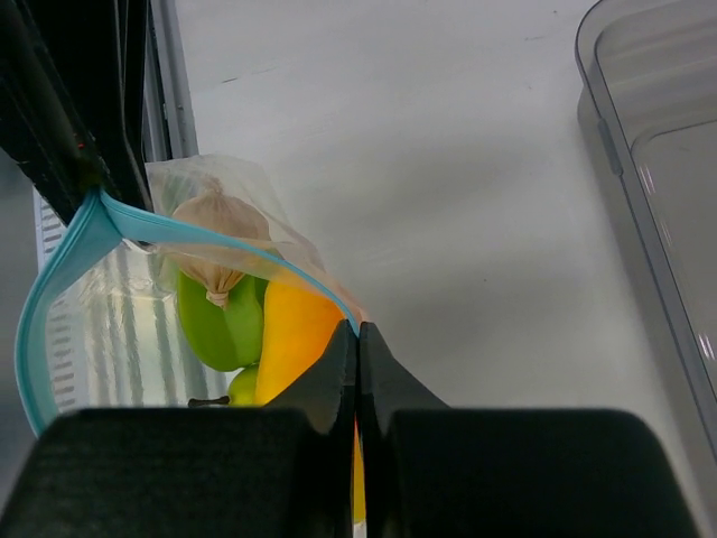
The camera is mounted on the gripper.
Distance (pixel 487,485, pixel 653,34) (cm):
46.0
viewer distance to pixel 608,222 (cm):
33.9
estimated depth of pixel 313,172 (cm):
38.4
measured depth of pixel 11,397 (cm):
38.3
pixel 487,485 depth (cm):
3.0
